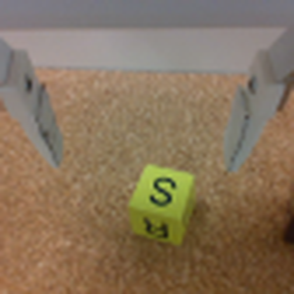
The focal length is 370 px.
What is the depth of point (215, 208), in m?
0.258
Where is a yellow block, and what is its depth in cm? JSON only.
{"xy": [162, 204], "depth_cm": 22.3}
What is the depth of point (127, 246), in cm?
24.2
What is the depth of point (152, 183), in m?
0.233
